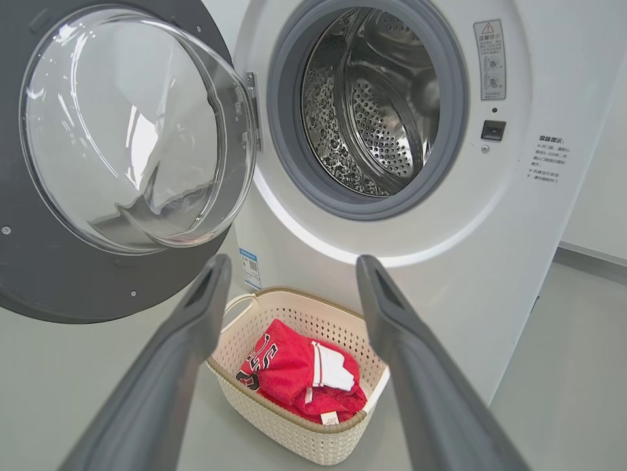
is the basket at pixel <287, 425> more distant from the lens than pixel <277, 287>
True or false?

false

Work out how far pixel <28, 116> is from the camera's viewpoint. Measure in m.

about 0.249 m

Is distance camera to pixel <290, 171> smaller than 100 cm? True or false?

true

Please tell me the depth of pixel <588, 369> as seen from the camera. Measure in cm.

about 59.2 cm

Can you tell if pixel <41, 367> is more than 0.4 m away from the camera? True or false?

true

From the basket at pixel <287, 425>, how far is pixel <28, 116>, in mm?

about 432 mm

